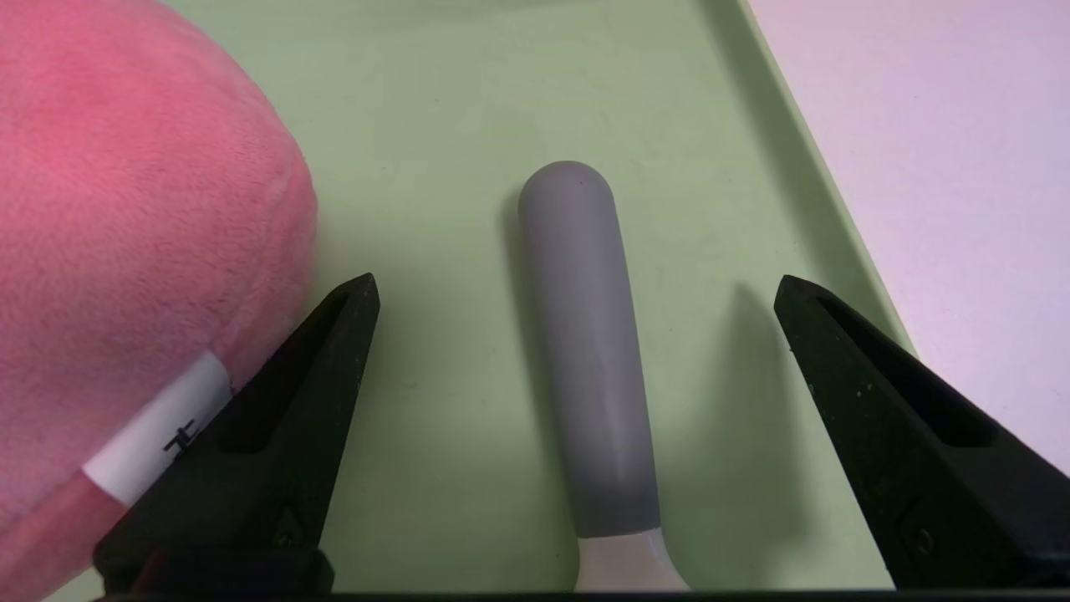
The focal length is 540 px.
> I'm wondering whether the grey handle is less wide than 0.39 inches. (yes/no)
No
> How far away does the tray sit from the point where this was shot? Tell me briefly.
About 6.2 inches.
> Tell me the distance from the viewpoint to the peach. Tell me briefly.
2.8 inches from the camera.
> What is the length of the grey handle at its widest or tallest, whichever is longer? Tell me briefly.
close to 3.3 inches
